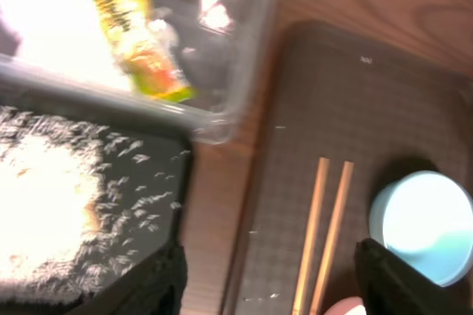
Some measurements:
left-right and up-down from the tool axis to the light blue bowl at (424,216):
Right: 19 cm, down: 16 cm.
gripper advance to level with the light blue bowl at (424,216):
22 cm.
